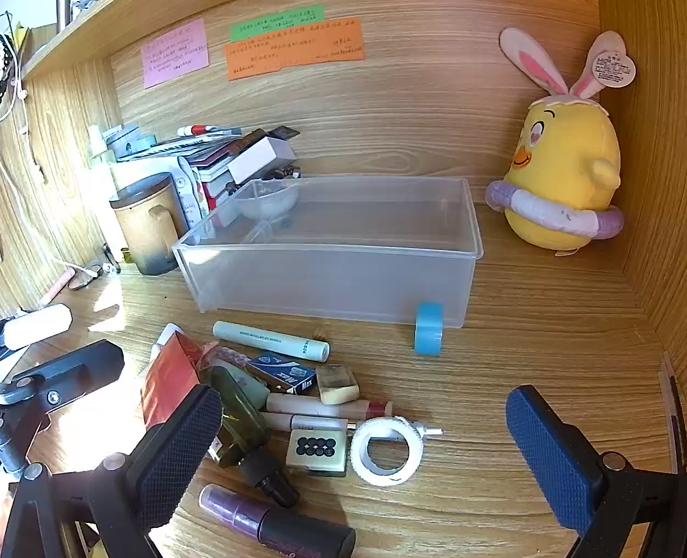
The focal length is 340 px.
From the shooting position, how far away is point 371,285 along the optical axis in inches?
10.02

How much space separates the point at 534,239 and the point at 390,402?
0.234 metres

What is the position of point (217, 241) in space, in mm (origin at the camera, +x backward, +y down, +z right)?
(-336, -40, -132)

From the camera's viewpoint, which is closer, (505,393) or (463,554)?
(463,554)

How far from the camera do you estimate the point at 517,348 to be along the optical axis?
23.3 centimetres

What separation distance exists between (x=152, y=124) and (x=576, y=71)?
672 millimetres

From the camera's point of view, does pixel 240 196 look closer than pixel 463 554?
No

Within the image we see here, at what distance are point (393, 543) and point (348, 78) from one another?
48.5cm

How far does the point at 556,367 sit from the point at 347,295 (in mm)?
174

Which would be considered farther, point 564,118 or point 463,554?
point 564,118

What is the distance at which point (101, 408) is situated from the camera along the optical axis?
22.6 centimetres

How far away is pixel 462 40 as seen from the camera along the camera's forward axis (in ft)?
1.074

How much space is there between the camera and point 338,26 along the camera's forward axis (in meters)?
0.354

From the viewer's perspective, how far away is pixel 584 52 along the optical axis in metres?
0.274

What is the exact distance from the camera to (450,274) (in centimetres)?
23.0

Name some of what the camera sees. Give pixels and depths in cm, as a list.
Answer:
- wooden worktop (506, 478): 15.4 cm

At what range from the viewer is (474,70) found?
347 mm

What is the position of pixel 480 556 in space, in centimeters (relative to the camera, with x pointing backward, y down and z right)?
(-11.9, 14.2, 6.8)
